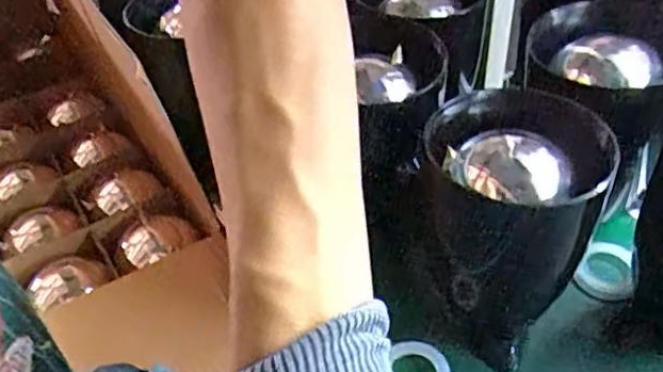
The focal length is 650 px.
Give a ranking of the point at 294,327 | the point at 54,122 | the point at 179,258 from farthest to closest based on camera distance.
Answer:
the point at 54,122 > the point at 179,258 > the point at 294,327

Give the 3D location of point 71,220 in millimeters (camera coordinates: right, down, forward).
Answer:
(-315, 41, 782)

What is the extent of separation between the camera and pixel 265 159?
0.727ft

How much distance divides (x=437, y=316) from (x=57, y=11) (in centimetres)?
85.8

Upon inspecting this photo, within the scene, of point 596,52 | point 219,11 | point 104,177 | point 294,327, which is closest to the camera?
point 294,327

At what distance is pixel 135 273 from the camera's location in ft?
2.35

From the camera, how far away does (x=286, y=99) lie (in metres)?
0.23

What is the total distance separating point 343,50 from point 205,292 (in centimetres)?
50.6

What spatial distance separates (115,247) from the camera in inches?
29.38

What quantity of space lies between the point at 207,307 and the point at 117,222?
0.17 meters

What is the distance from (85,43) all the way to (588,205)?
2.938 feet

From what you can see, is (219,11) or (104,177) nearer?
(219,11)

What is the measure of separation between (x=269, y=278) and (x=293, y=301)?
0.036ft

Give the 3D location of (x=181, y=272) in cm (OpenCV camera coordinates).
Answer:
(-16.7, 9.6, 72.0)

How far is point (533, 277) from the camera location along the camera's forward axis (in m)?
0.47

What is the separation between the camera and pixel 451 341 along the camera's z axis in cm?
53.3

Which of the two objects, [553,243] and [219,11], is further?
[553,243]

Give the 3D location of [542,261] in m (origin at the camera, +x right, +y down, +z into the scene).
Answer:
(0.150, 0.054, 0.462)

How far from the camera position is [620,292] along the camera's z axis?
572 millimetres

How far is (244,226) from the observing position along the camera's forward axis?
218 mm

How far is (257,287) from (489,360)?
1.210 feet

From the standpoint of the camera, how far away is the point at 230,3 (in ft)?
0.77

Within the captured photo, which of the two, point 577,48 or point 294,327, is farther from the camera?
point 577,48
